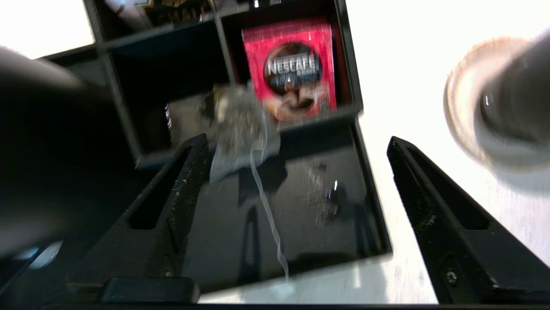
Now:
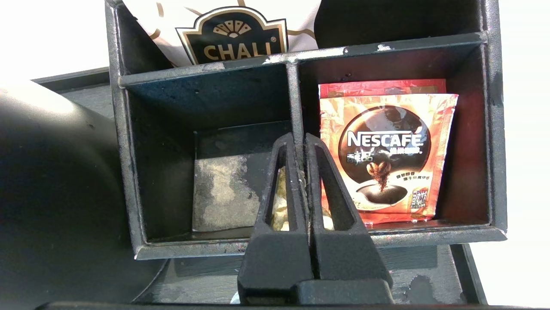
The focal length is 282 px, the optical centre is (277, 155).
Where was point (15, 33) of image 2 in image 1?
[15, 25]
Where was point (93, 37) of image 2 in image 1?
[78, 20]
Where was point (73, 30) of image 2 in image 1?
[61, 17]
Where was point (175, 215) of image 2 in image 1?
[163, 142]
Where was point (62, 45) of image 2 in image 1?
[55, 30]
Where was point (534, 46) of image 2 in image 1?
out of view
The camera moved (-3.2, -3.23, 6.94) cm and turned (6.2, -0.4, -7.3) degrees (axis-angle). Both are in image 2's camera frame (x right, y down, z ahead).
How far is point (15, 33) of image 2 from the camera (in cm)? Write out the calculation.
In image 1: (15, 25)
Lens distortion: small
Corrected for the turn = (15, 25) rotated by (-6.2, 0.4, 7.3) degrees = (47, 31)
Disparity in x = 47 − 15 = 32 px
Pixels from centre = 47 − 277 = -230 px
Depth = (focal length × move right − pixels from centre × move ahead) / disparity = (282 × (-3.2) − (-230) × 6.94) / 32 = (-902.4 − (-1596.2)) / 32 = 693.8 / 32 = 21.7 cm
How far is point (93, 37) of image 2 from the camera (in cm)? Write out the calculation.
In image 1: (78, 20)
Lens distortion: small
Corrected for the turn = (78, 20) rotated by (-6.2, 0.4, 7.3) degrees = (106, 34)
Disparity in x = 106 − 93 = 13 px
Pixels from centre = 106 − 277 = -171 px
Depth = (focal length × move right − pixels from centre × move ahead) / disparity = (282 × (-3.2) − (-171) × 6.94) / 13 = (-902.4 − (-1186.74)) / 13 = 284.34 / 13 = 21.9 cm
